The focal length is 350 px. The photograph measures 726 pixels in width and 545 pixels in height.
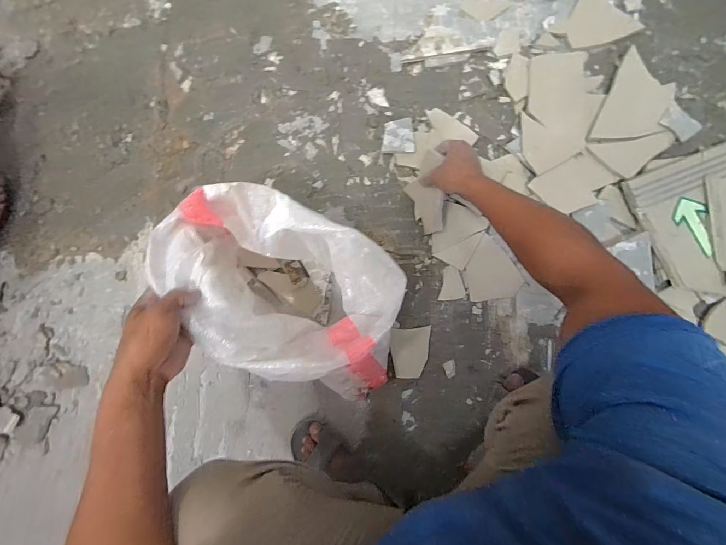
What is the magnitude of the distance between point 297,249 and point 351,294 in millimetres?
123

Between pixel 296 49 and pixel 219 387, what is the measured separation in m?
0.766

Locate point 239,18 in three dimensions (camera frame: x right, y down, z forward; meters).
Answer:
(-0.285, -0.586, 0.811)

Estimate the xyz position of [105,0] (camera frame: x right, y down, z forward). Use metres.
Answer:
(-0.639, -0.674, 0.868)

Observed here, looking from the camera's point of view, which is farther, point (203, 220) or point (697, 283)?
point (697, 283)

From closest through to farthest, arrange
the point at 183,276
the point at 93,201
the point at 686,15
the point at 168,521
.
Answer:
1. the point at 168,521
2. the point at 183,276
3. the point at 686,15
4. the point at 93,201

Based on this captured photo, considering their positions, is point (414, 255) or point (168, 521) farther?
point (414, 255)

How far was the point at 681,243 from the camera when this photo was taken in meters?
0.615

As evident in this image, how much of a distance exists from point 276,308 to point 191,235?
0.315 metres

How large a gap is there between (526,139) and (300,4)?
58.5 cm

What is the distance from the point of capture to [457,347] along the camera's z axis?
0.700 m

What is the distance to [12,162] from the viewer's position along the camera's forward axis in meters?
0.865

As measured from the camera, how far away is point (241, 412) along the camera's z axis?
74.9cm

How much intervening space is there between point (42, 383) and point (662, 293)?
4.283 feet

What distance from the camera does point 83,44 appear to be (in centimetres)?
86.1

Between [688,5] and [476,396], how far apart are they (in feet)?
2.819

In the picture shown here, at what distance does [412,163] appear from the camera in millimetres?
726

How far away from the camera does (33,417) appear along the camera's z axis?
2.599ft

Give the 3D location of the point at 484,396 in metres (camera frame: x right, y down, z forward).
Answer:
(0.236, 0.241, 0.681)

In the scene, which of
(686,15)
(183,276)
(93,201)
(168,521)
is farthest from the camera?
(93,201)

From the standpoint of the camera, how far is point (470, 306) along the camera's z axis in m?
0.700

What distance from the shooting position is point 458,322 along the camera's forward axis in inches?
27.65

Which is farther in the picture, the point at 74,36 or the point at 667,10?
the point at 74,36
